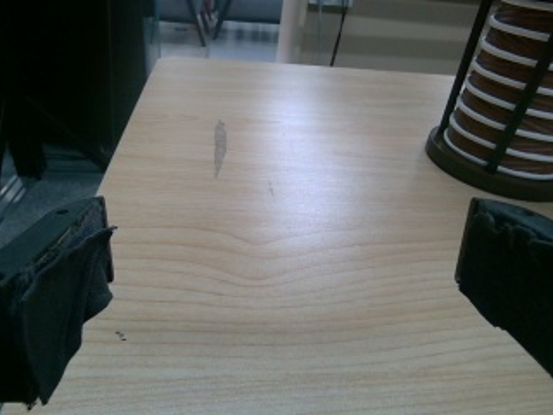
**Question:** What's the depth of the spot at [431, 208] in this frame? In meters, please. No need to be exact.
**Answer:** 0.25

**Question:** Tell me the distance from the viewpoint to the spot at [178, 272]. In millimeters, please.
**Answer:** 177

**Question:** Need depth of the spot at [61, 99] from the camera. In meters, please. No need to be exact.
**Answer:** 1.25

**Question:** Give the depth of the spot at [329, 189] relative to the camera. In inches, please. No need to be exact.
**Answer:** 10

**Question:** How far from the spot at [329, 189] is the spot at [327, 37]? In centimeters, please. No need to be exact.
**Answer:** 145

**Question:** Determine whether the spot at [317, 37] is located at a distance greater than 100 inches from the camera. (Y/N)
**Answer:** N

